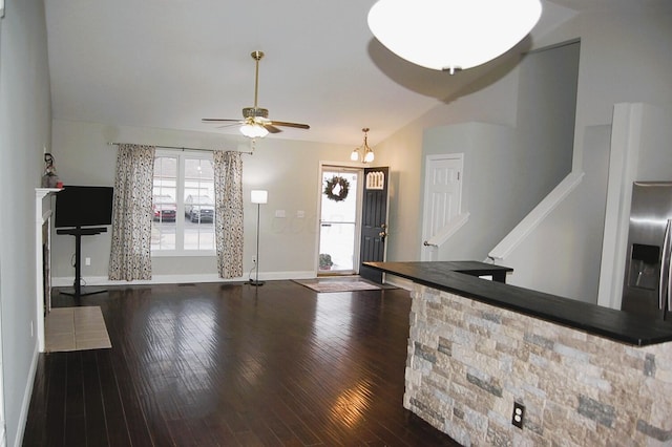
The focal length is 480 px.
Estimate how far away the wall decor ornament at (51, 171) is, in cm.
499.6
